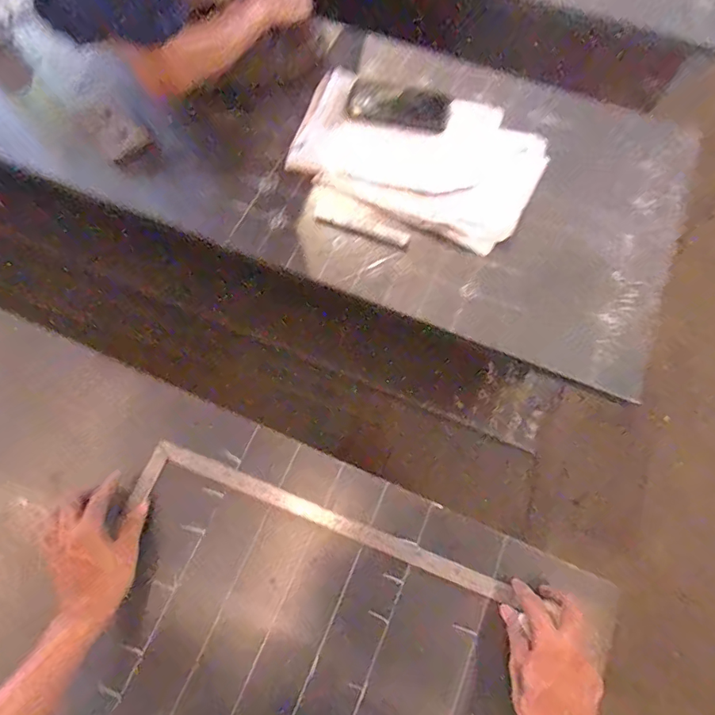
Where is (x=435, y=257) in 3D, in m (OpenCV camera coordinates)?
(0.115, -0.147, 0.690)

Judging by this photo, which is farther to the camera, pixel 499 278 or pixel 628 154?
pixel 628 154

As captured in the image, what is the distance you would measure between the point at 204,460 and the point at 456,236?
0.471m

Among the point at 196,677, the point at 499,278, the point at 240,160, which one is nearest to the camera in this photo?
the point at 196,677

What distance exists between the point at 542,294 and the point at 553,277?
1.22 inches

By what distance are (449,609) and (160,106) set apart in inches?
33.81

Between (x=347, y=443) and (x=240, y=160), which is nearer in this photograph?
(x=347, y=443)

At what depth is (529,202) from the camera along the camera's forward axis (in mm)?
708

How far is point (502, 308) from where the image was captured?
2.196 feet

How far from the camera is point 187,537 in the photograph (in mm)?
569

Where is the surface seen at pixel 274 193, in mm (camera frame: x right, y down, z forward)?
(-128, -253, 725)

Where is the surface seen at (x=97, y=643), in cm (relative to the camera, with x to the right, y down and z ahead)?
(-28.7, 31.5, 51.8)

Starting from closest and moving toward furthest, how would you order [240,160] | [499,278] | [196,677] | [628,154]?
[196,677] → [499,278] → [628,154] → [240,160]

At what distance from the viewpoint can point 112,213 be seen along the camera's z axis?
71.5 cm

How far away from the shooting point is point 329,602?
555 millimetres

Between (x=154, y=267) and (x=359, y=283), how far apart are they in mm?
297

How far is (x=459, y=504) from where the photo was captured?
0.581 meters

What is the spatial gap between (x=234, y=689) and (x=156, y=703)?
8.2 cm

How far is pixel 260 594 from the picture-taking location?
56.1cm

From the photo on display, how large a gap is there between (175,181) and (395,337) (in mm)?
538

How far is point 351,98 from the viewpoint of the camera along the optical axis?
789mm

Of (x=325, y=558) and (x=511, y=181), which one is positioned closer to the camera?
(x=325, y=558)

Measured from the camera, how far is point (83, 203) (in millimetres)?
693
